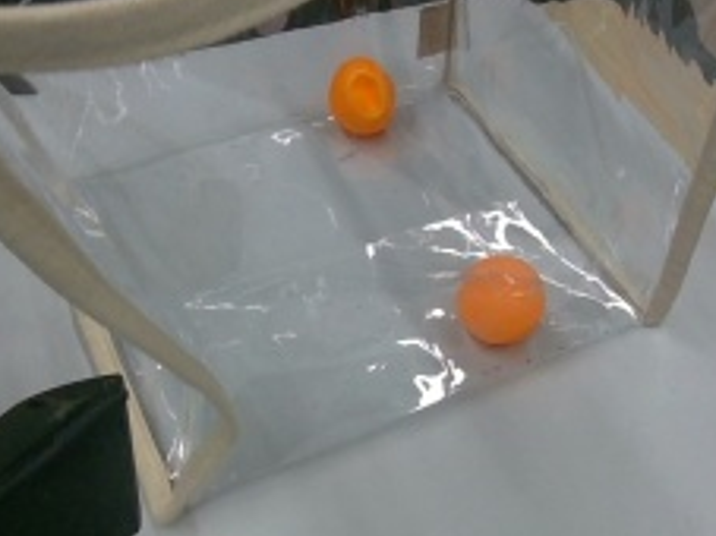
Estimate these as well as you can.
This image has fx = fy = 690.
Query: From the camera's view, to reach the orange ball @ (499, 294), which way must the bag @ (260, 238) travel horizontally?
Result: right
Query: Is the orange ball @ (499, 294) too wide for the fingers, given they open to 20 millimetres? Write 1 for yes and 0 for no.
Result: 1
